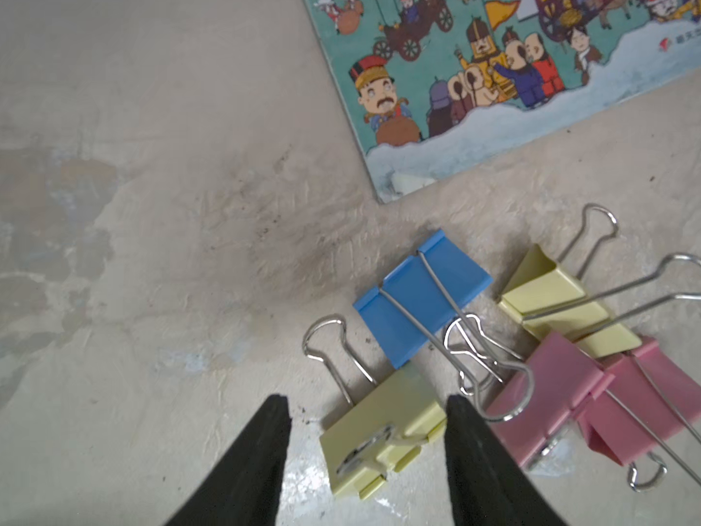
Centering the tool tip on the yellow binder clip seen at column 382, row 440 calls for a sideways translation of 0.5cm right.
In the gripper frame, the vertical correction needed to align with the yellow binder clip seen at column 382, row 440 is 3.9cm down.
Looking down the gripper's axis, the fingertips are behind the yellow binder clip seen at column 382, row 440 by 1.9cm.
